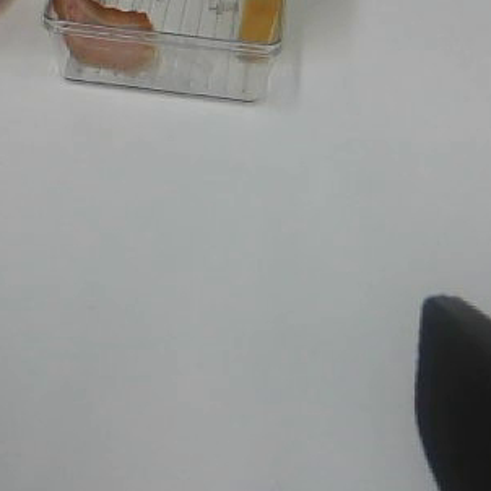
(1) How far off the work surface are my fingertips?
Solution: 9.1 in.
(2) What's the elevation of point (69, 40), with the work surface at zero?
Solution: 1.3 in.
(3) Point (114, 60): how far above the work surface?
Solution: 0.8 in.
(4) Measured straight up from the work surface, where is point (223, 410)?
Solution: 0.0 in.
